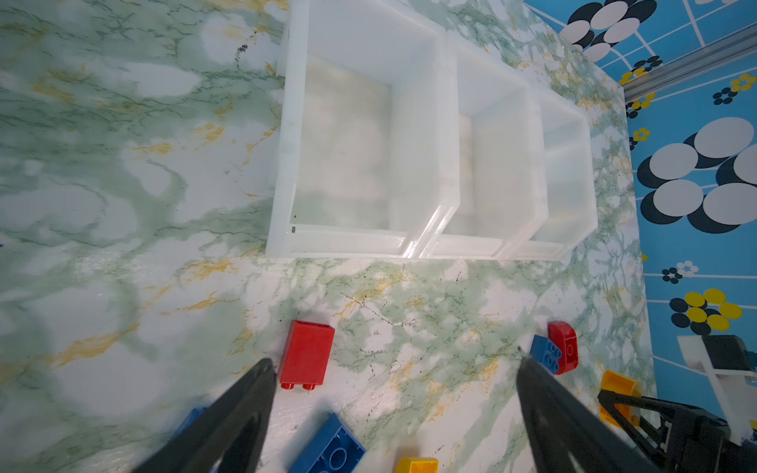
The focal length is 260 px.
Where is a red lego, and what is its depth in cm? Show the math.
Location: (311, 337)
Edges: (284, 351), (327, 362)
Size in pixels = √((327 - 284)² + (362 - 351)²) = 44 px
Actual size ≈ 3.4 cm
Depth = focal length · actual size / size in pixels = 260 · 3.4 / 44 = 20.1 cm
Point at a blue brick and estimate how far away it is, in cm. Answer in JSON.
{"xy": [332, 452], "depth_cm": 19.3}
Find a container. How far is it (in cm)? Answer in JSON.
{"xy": [366, 196], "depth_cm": 25.2}
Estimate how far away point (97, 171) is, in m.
0.16
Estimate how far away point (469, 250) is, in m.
0.27
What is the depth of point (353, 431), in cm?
22.5
